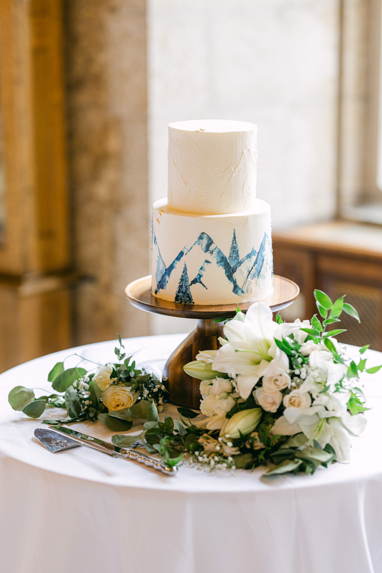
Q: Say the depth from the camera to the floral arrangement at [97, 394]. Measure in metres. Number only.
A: 1.79
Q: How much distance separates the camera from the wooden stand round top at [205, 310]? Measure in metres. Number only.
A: 1.74
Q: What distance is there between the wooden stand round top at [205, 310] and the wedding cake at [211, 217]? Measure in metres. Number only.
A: 0.16
